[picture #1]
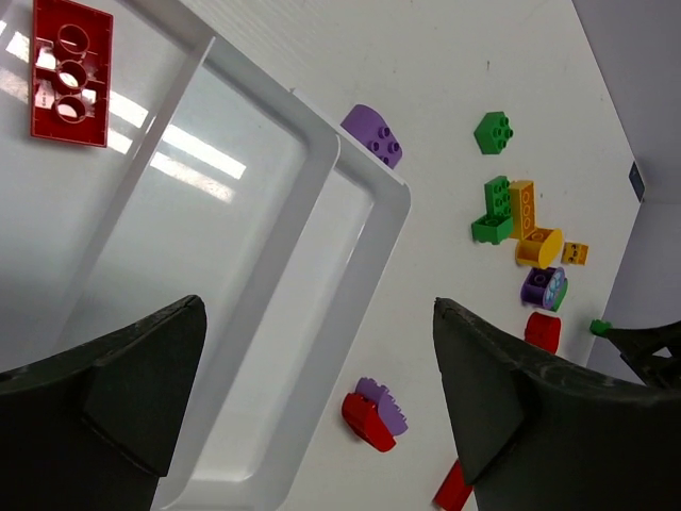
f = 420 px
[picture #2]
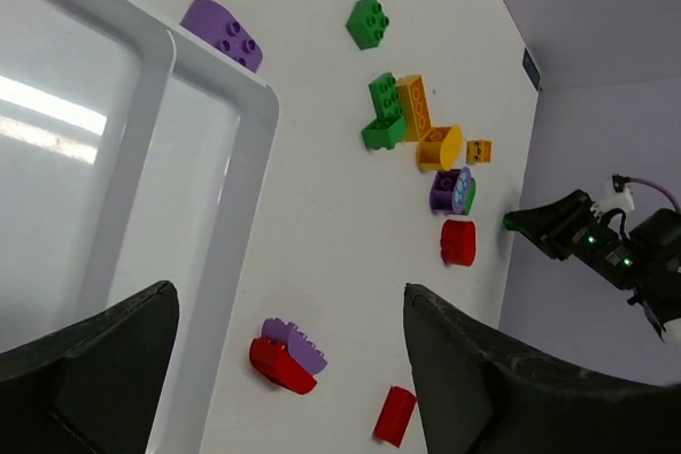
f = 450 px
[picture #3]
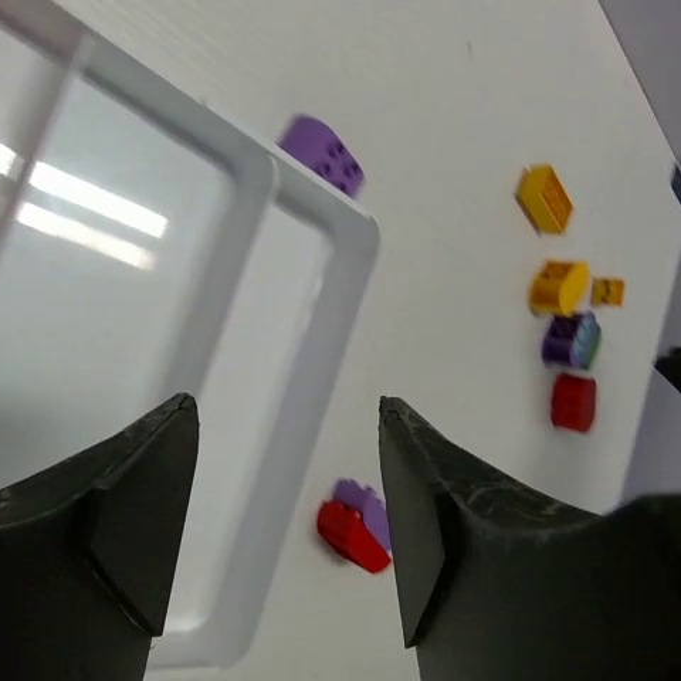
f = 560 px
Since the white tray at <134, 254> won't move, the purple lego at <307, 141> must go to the left in the image to meet it.
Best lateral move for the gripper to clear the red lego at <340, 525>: left.
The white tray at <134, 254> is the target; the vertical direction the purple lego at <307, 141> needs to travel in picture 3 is down.
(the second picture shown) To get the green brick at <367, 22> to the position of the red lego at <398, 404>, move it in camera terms 55 mm to the right, 393 mm down and 130 mm forward.
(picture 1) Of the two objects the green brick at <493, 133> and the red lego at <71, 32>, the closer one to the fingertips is the red lego.
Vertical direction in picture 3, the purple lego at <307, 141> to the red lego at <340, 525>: down.
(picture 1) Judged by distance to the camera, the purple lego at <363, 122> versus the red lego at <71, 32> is farther.
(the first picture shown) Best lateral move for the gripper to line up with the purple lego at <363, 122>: right.
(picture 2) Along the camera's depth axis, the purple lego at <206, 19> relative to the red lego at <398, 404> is closer.
